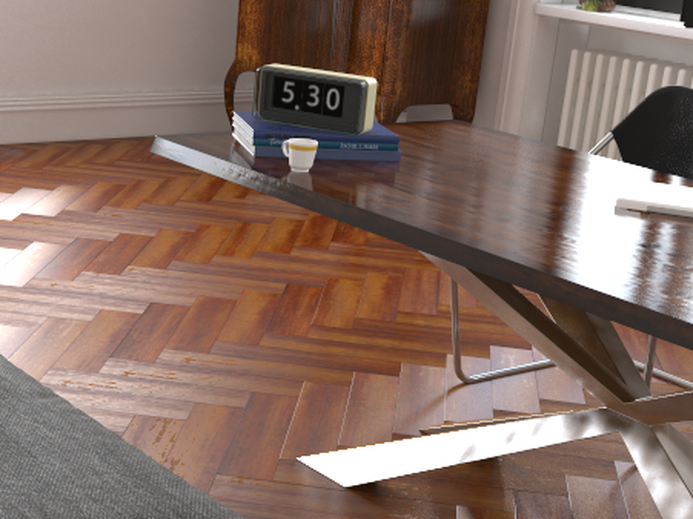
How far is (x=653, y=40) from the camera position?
249 inches

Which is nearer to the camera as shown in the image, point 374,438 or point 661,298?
point 661,298

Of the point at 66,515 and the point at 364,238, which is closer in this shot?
the point at 66,515

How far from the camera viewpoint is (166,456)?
3.28 m

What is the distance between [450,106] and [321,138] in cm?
347

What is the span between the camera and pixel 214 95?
7.52m

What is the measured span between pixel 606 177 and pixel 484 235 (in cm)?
77

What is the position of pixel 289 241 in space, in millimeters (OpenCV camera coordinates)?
(-227, -68, 5421)

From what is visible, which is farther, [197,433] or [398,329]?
[398,329]

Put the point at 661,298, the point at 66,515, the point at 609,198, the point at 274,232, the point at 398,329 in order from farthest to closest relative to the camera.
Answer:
the point at 274,232
the point at 398,329
the point at 609,198
the point at 661,298
the point at 66,515

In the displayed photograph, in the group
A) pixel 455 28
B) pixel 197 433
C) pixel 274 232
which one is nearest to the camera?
pixel 197 433

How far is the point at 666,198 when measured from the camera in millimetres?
2968

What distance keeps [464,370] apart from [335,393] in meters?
0.49

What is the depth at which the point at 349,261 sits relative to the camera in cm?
521

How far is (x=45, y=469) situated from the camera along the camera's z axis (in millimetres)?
2227

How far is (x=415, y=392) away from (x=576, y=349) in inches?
41.3

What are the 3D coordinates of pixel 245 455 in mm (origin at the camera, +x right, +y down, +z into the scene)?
(-251, 485, 3341)

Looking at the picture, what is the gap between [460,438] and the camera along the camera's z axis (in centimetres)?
308

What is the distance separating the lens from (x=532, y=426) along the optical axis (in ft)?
9.78

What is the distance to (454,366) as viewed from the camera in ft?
13.0

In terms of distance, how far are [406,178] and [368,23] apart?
333 cm

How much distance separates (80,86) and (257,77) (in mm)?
3971

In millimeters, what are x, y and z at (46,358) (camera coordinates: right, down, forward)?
(-861, 283, 3864)
